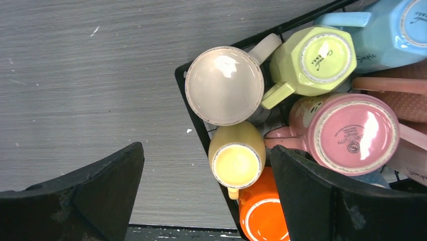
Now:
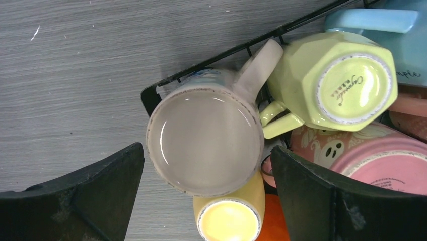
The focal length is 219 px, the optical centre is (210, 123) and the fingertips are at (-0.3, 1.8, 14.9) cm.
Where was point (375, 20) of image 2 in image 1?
[345, 19]
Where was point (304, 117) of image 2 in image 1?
[294, 81]
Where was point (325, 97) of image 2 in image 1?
[307, 64]
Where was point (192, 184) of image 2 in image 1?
[213, 115]
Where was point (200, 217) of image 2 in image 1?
[215, 158]
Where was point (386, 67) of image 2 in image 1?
[346, 42]
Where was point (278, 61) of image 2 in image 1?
[276, 47]
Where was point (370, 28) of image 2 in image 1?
[343, 24]
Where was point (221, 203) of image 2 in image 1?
[231, 146]
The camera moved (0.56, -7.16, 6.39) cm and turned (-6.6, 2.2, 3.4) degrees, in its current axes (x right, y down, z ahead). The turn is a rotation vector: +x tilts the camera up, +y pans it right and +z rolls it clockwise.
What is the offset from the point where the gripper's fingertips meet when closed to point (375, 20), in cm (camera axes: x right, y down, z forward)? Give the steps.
Match in image 1: (345, 19)
Lens distortion: small
Corrected for the turn = (345, 19) rotated by (6.6, -2.2, -3.4) degrees = (335, -19)
Shift in x = 335 - 375 = -40 px
Pixels from centre = 335 - 210 = 125 px
Depth = (focal length × move right - pixels from centre × move ahead) / shift = (219 × 0.56 - 125 × 6.39) / (-40) = (122.64 - 798.75) / (-40) = -676.11 / (-40) = 16.9 cm
Right of the camera ≈ 12.9 cm
Down from the camera ≈ -8.1 cm
Offset = (right, down, depth) - fingertips = (12.9, -8.1, 16.9) - (-0.3, 1.8, 14.9) = (13.2, -9.9, 2.0) cm
Between the fingers? no
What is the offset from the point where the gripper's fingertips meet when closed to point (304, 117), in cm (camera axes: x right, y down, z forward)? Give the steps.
Match in image 1: (294, 81)
Lens distortion: small
Corrected for the turn = (294, 81) rotated by (6.6, -2.2, -3.4) degrees = (283, 50)
Shift in y = 50 - 117 = -67 px
Pixels from centre = 50 - 123 = -73 px
Depth = (focal length × move down - pixels from centre × move ahead) / shift = (219 × (-7.16) - (-73) × 6.39) / (-67) = (-1568.04 - (-466.47)) / (-67) = -1101.57 / (-67) = 16.4 cm
Right of the camera = (x - centre x) × depth / focal length = (304 - 210) × 16.4 / 219 = 7.0 cm
Down from the camera = (y - centre y) × depth / focal length = (117 - 123) × 16.4 / 219 = -0.4 cm
Offset = (right, down, depth) - fingertips = (7.0, -0.4, 16.4) - (-0.3, 1.8, 14.9) = (7.3, -2.2, 1.5) cm
Between the fingers? no
